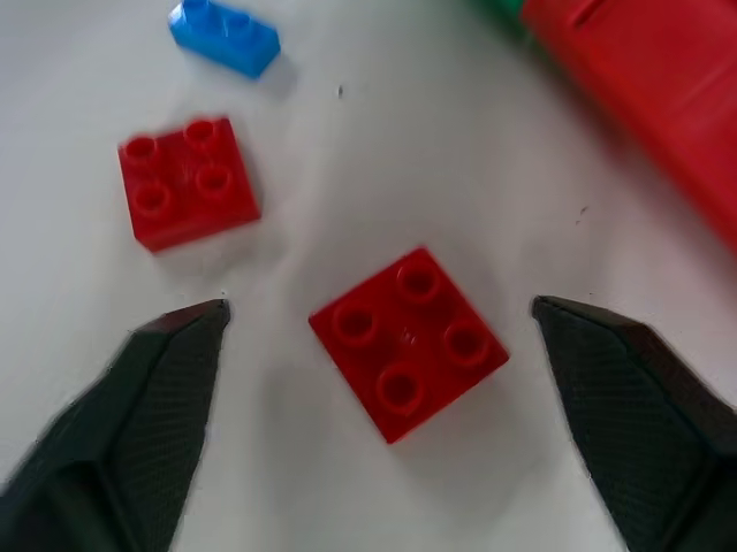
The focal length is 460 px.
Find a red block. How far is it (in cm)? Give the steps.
Location: (408, 342)
Endpoints: (365, 279), (450, 402)
Apparent span = sqrt((450 - 365)^2 + (402 - 279)^2) = 150 px
Real span ≈ 3.5 cm
Depth = focal length * real span / apparent span = 460 * 3.5 / 150 = 10.7 cm
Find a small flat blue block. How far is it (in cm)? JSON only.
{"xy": [226, 36], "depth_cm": 15.6}
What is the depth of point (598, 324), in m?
0.079
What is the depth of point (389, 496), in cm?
11.0
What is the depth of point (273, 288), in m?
0.132
